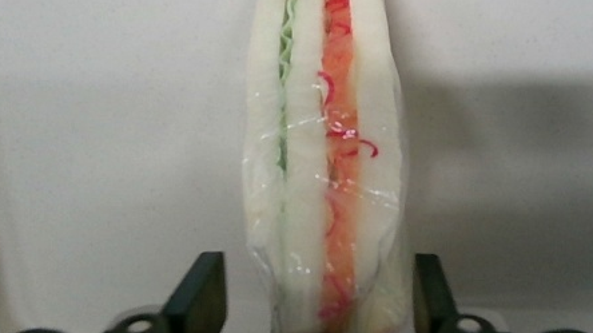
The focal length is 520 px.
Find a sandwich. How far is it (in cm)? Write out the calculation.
Pixel: (323, 183)
Edges: (242, 192), (404, 182)
Apparent span = sqrt((404 - 242)^2 + (192 - 182)^2) = 162 px
Actual span ≈ 4.9 cm
Distance = focal length * actual span / apparent span = 520 * 4.9 / 162 = 15.7 cm
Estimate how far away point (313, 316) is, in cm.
13.8
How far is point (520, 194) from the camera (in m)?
0.220
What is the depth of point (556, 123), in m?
0.211
